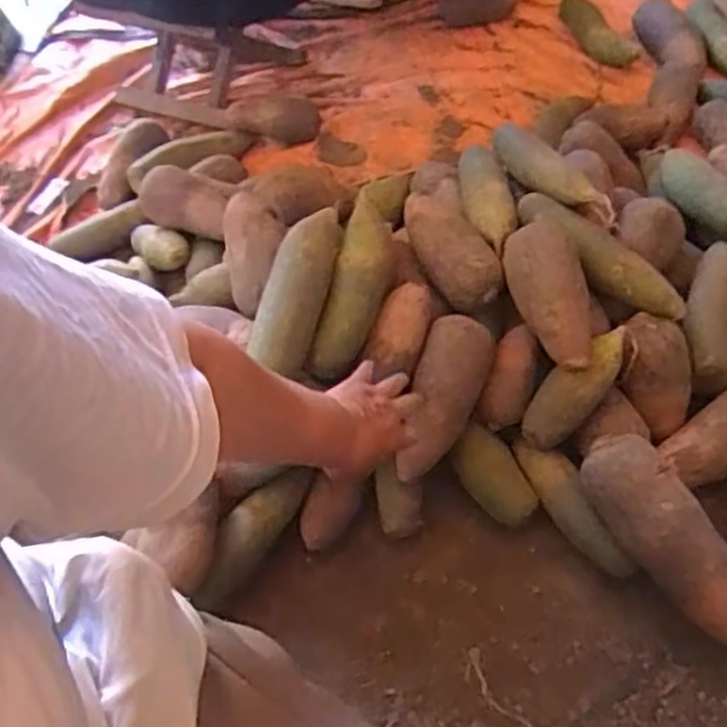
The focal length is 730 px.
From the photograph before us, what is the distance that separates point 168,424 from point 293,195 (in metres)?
0.632

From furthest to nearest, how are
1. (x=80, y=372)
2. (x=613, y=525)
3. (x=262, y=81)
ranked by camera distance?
(x=262, y=81)
(x=613, y=525)
(x=80, y=372)

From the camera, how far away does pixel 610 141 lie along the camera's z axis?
933mm

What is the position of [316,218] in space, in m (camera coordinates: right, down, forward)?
(-0.045, -0.145, 0.730)

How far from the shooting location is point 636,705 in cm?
66.7

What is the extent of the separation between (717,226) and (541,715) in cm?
55.1

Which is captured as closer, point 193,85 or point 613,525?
point 613,525

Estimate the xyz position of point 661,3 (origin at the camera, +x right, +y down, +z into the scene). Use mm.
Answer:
(474, -574, 1087)

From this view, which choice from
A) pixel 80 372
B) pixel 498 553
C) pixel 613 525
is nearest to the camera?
pixel 80 372

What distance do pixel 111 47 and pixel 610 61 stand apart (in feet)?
2.723

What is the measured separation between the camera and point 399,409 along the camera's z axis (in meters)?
0.662

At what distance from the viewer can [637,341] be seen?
73.4 cm

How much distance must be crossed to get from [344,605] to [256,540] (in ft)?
0.356

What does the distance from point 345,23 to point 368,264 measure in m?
0.754

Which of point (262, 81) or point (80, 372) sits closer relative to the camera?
point (80, 372)

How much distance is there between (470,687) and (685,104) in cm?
83.7

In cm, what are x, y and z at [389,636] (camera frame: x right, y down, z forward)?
(2.8, 26.6, 73.8)

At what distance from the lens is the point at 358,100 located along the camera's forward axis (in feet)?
3.809

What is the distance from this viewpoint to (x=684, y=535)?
0.636 metres

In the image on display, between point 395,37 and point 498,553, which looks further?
point 395,37

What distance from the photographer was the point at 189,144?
106.8 centimetres

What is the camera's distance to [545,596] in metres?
0.730

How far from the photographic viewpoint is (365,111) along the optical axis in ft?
3.782
